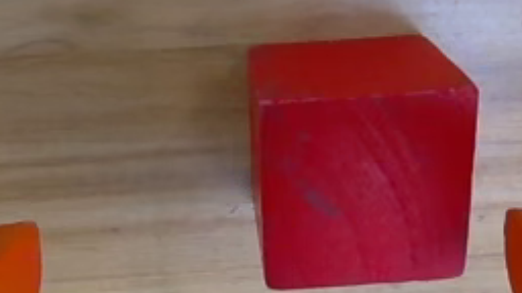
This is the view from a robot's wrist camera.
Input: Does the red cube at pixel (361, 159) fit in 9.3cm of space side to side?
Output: yes
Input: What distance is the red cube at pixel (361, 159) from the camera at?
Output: 0.146m from the camera.
